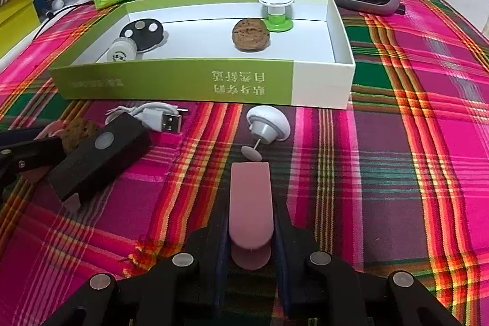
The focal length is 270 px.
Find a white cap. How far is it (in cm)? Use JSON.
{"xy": [121, 51], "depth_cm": 21.3}
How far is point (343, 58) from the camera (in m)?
0.179
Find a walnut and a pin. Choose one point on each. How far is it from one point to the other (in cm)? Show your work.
Walnut: pixel (250, 36), depth ≈ 21.2 cm
Pin: pixel (268, 123), depth ≈ 14.5 cm
Difference in the image plane ≈ 7.6 cm
Depth difference = 21.2 - 14.5 = 6.7 cm
Total distance = √(difference in the image plane² + depth difference²) = √(7.6² + 6.7²) = 10.1 cm
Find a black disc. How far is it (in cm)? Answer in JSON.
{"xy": [143, 32], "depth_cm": 24.2}
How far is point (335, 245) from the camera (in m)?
0.115
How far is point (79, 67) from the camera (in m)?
0.176
